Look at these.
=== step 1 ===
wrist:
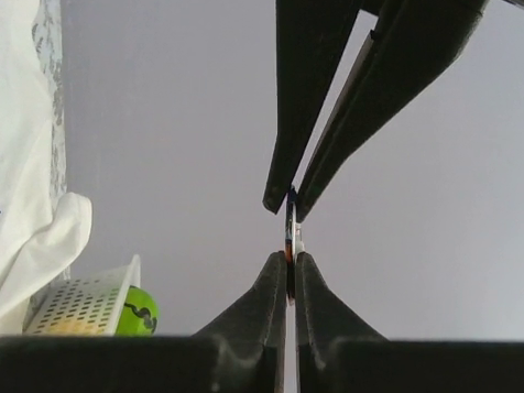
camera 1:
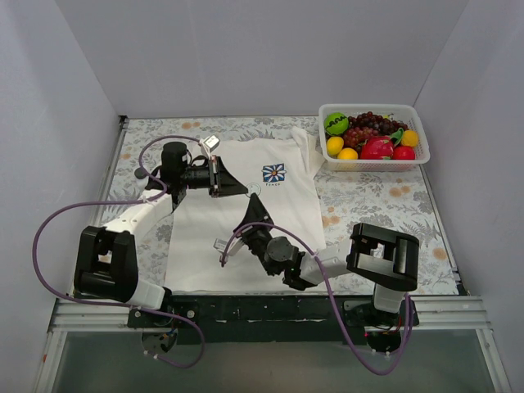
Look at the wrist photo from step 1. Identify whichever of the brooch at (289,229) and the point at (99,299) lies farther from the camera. As for the brooch at (289,229) and the point at (99,299), the farther away is the point at (99,299).
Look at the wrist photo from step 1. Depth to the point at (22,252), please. Relative to the camera, the point at (22,252) sits at a depth of 45.4 cm.
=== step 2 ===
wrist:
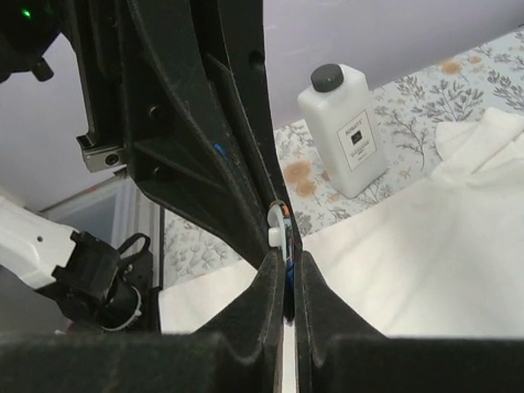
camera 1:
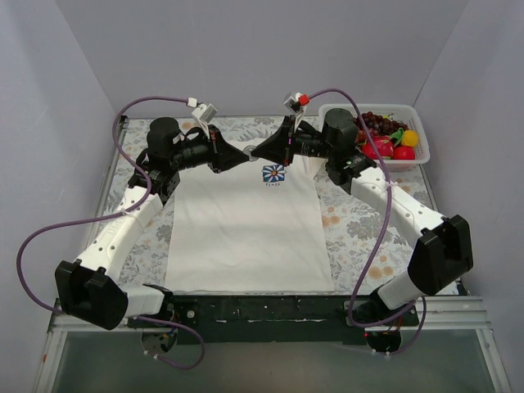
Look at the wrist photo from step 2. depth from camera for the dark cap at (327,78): From the look of it, the dark cap at (327,78) is 47.0 cm from the camera.
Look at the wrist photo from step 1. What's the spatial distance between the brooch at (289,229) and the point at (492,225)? The real-world distance between the brooch at (289,229) and the point at (492,225) is approximately 69.8 cm.
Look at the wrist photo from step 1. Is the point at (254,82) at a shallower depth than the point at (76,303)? no
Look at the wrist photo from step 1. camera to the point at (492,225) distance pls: From where the picture was taken, the point at (492,225) is about 71.7 cm away.
